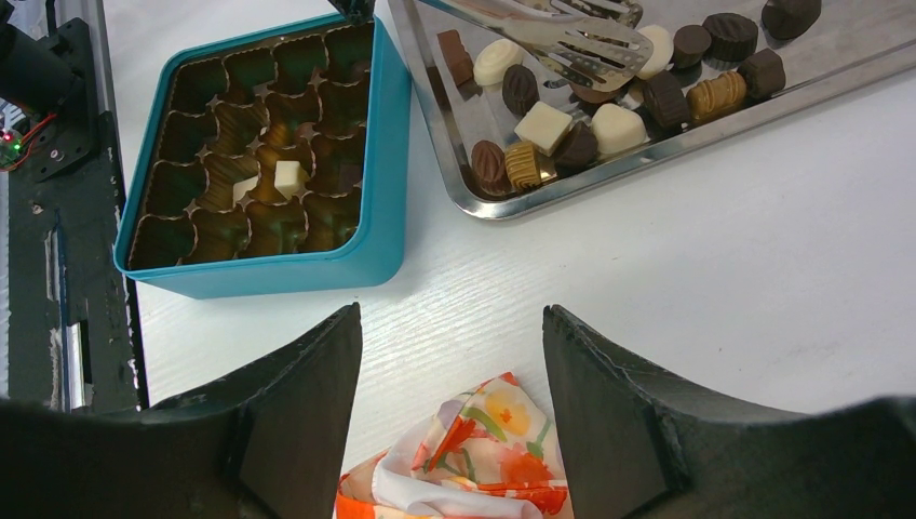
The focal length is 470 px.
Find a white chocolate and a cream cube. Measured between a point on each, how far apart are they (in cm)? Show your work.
White chocolate: pixel (542, 129), depth ≈ 29.7 cm
Cream cube: pixel (291, 177), depth ≈ 31.6 cm
Difference across the image ≈ 16.9 cm
Depth difference = 31.6 − 29.7 = 1.9 cm
Distance = √(difference across the image² + depth difference²) = √(16.9² + 1.9²) = 17.0 cm
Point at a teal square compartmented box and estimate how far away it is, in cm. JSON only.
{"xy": [284, 96], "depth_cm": 33.3}
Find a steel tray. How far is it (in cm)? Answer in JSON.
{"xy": [857, 48], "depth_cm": 27.8}
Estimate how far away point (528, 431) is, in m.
0.242
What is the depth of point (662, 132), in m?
0.291
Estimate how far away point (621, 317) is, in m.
0.266
